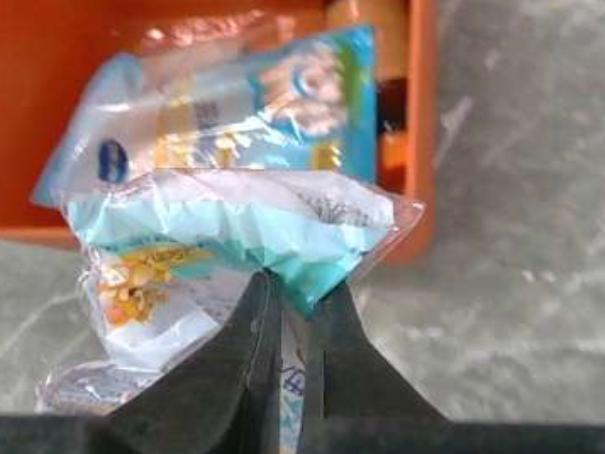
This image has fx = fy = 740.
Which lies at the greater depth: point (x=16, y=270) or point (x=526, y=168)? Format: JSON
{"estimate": "point (x=16, y=270)"}
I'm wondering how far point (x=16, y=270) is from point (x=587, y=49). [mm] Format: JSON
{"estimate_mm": 352}
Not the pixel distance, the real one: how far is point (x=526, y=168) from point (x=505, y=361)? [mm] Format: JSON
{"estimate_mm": 100}
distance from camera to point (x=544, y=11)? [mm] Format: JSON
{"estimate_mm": 388}
